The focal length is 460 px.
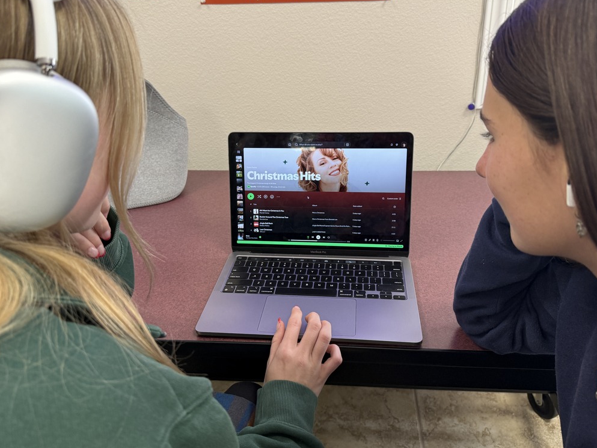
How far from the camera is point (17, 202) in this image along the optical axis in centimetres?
38

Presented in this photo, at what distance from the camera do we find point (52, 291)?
42 centimetres

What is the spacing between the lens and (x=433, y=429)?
123 centimetres

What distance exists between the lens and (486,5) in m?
1.12

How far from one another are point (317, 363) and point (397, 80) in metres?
0.87

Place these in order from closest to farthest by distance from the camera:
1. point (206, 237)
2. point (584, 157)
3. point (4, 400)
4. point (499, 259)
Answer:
1. point (4, 400)
2. point (584, 157)
3. point (499, 259)
4. point (206, 237)

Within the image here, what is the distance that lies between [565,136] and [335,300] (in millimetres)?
428

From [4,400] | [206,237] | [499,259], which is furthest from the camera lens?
[206,237]

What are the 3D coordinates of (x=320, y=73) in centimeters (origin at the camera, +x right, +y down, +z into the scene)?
(6, -42, 125)

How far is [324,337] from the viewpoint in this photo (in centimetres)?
65

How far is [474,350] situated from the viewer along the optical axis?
2.09 ft

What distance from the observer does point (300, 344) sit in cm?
64

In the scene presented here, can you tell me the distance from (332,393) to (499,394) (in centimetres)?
48

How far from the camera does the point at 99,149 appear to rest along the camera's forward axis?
499 mm

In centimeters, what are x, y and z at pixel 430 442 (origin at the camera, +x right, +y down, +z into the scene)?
(34, 57, 120)

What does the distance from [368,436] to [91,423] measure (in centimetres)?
103

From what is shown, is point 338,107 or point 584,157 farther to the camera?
point 338,107

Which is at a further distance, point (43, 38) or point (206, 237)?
point (206, 237)

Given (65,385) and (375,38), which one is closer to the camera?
(65,385)

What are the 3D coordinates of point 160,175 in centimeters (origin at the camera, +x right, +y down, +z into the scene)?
(-34, -12, 113)

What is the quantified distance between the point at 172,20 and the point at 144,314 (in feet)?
2.79

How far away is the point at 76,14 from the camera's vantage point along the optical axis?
42 centimetres

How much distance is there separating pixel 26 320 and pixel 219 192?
0.87 m
